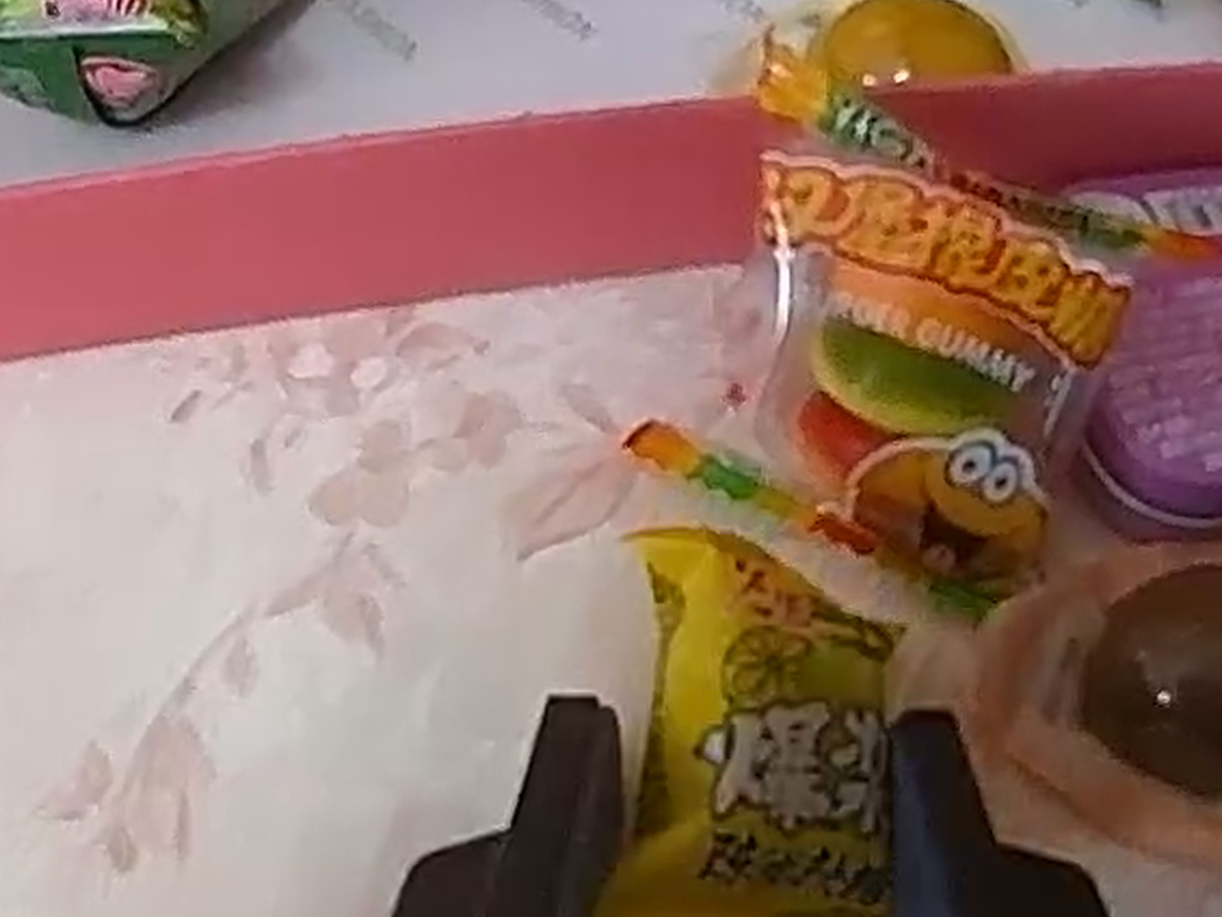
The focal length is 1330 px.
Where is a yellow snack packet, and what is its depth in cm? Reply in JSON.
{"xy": [760, 814], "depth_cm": 10.3}
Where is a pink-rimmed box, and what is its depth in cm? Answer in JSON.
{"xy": [158, 228], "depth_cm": 14.0}
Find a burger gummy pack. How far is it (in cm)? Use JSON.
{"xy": [952, 306], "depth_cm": 12.5}
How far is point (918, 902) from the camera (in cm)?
9.3
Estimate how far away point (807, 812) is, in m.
0.10
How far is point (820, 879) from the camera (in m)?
0.10
